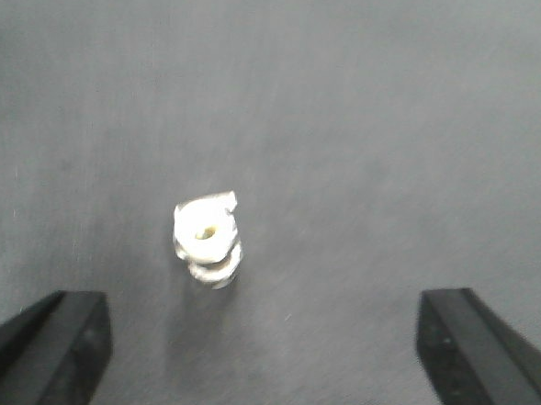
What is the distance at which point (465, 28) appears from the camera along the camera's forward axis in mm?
514

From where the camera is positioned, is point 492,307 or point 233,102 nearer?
point 492,307

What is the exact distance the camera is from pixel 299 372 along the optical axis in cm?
34.2

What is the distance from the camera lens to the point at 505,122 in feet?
1.485

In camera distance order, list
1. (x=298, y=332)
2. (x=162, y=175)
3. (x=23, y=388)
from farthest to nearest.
1. (x=162, y=175)
2. (x=298, y=332)
3. (x=23, y=388)

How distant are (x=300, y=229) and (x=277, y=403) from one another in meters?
0.139

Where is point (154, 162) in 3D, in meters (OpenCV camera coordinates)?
(-0.109, -0.038, 0.424)

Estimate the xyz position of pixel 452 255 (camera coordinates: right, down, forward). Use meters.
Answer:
(0.153, 0.045, 0.388)

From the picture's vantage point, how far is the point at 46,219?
0.397 metres

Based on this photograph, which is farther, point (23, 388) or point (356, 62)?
point (356, 62)

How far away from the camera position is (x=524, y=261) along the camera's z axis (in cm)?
38.7

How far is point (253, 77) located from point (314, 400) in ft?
1.022

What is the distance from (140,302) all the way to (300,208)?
0.513 feet

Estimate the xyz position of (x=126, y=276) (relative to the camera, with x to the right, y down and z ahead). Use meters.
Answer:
(-0.119, 0.061, 0.374)

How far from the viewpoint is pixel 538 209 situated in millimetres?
410

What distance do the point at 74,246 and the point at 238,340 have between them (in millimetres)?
161

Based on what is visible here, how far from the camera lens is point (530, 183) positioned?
422 millimetres

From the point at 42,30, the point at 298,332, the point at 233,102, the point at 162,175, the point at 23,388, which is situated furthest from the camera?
the point at 42,30

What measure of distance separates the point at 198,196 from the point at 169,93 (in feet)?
0.413

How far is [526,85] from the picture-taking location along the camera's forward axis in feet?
1.559

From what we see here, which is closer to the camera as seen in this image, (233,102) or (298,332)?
(298,332)

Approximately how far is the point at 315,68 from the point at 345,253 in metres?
0.209

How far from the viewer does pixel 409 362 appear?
349 millimetres
